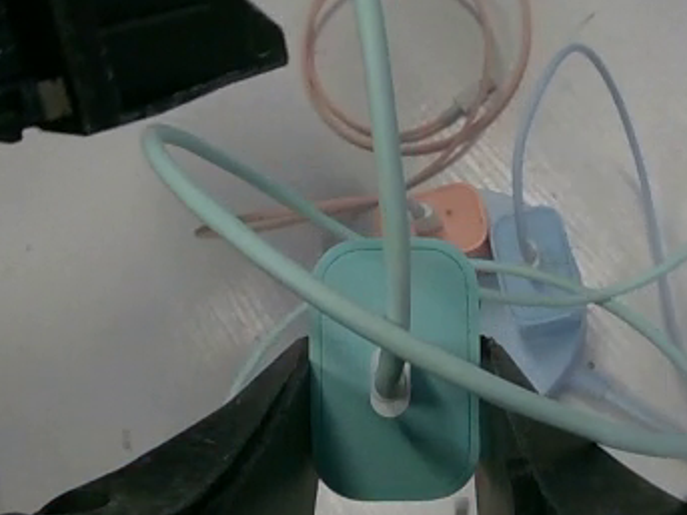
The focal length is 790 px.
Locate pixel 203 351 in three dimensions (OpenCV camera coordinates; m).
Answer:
(-0.067, 0.046, 0.390)

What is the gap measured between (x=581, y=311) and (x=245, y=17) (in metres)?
0.178

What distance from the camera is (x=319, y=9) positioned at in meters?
0.409

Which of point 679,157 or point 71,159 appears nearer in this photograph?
point 679,157

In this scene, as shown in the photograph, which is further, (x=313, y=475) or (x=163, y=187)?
(x=163, y=187)

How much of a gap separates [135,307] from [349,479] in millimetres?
341

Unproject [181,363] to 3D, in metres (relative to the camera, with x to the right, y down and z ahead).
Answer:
(-0.078, 0.052, 0.392)

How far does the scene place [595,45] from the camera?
0.360 metres

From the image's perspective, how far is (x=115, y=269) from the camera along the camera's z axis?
0.414 metres

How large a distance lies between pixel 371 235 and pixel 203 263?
88 millimetres

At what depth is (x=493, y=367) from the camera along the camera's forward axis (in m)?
0.127

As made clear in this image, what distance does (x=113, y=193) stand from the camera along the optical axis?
0.425 m

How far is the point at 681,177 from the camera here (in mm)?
335

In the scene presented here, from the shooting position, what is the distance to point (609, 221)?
1.120ft

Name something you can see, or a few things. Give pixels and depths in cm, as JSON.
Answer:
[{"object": "orange plug", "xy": [449, 211], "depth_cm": 29.7}, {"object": "blue plug", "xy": [529, 251], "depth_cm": 28.4}, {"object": "teal plug", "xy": [395, 325], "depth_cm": 11.5}]

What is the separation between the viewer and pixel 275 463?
88 millimetres

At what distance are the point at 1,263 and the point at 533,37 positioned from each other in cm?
30.0

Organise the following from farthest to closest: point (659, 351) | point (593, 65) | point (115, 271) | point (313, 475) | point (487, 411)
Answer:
point (115, 271) → point (593, 65) → point (659, 351) → point (487, 411) → point (313, 475)
